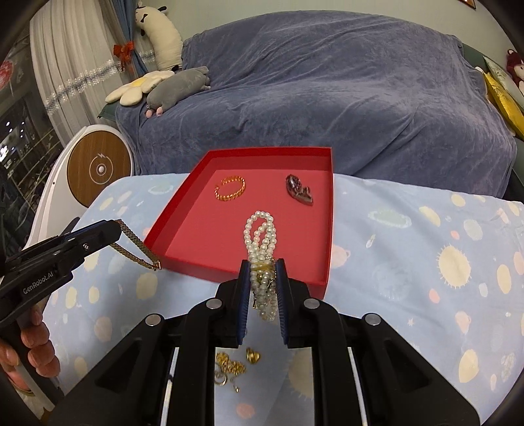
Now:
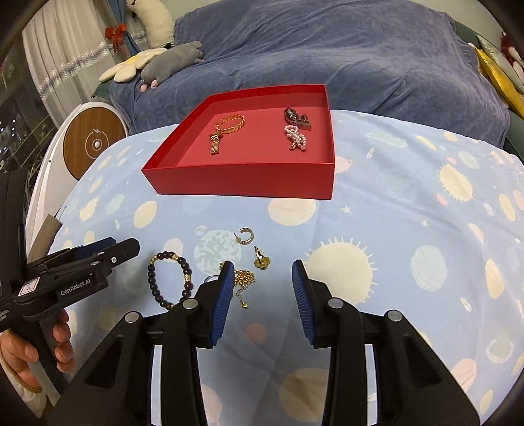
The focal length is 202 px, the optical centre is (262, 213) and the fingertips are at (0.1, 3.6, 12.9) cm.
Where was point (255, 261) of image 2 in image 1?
[247, 356]
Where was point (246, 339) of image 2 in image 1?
[238, 414]
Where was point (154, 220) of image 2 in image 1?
[156, 295]
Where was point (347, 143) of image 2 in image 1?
[348, 228]
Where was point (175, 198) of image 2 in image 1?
[175, 276]
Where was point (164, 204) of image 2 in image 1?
[164, 280]
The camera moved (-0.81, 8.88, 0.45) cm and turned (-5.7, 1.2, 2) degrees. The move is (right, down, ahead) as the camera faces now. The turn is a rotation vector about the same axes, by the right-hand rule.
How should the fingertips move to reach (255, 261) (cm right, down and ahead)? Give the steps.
Same point in image 1: (247, 356)
Lens distortion: too large to triangulate
Estimated depth: about 18.3 cm
Right of the camera: about -0.6 cm
Down from the camera: about 4.5 cm
From the fingertips = (right, down, depth) - fingertips = (-0.6, 4.5, 18.3) - (0.1, 3.6, 12.9) = (-0.7, 0.9, 5.4) cm
Between the fingers? no
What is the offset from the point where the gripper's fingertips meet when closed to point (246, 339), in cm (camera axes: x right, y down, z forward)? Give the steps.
Same point in image 1: (238, 414)
Lens distortion: too large to triangulate
Estimated depth: about 14.1 cm
Right of the camera: about -1.3 cm
Down from the camera: about 10.3 cm
From the fingertips = (right, down, depth) - fingertips = (-1.3, 10.3, 14.1) - (0.1, 3.6, 12.9) = (-1.4, 6.7, 1.2) cm
Between the fingers? no
